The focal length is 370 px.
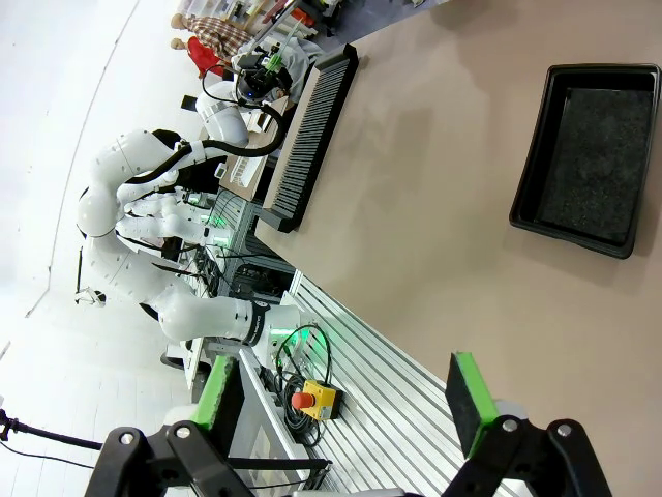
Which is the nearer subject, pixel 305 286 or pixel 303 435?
pixel 303 435

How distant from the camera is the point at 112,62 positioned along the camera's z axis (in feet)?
12.707

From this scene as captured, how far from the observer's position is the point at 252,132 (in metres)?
2.170

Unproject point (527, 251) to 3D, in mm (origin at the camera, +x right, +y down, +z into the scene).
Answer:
(201, -6, 349)

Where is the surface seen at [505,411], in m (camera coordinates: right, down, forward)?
(0.059, 0.053, 0.109)

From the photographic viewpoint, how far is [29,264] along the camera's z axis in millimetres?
4164

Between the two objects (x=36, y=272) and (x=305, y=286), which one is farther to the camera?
(x=36, y=272)

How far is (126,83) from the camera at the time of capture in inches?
161.10

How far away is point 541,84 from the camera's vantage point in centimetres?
36.3

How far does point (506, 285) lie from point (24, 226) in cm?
582.7

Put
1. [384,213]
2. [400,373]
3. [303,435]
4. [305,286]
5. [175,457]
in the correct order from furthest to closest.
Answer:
[305,286] > [303,435] > [400,373] > [384,213] > [175,457]

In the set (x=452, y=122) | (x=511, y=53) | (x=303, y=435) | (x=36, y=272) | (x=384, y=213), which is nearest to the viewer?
(x=511, y=53)

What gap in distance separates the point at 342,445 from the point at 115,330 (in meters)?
4.755

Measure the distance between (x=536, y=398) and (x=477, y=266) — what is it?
164 millimetres

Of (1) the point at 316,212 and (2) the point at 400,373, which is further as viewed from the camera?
(1) the point at 316,212

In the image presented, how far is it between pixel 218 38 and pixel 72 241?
3514 millimetres

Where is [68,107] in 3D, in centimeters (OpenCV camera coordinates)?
(-353.4, -199.9, 378.8)

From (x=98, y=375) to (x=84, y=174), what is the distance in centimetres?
270.4

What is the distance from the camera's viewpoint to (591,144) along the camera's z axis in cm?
29.3

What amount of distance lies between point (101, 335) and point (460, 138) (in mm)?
5039

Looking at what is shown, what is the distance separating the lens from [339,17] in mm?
3641

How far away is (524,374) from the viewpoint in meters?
0.315

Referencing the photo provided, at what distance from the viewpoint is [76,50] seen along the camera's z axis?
353.4 cm
